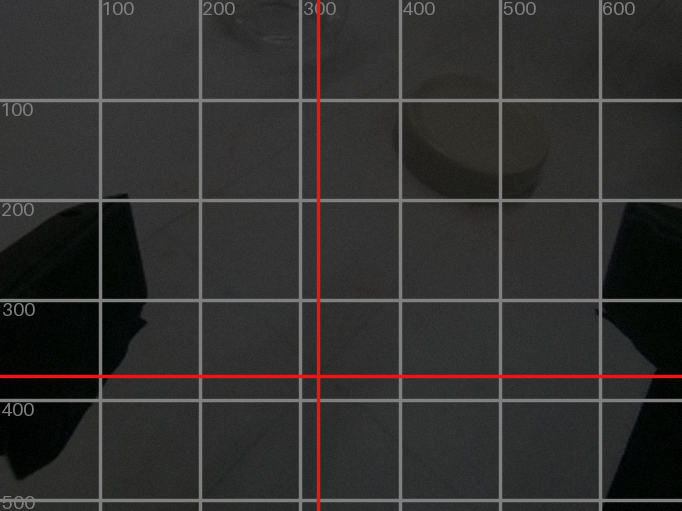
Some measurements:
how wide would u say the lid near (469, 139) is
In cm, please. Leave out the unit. 7.8
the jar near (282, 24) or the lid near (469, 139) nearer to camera lid
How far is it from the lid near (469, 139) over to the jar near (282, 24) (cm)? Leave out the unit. 15.2
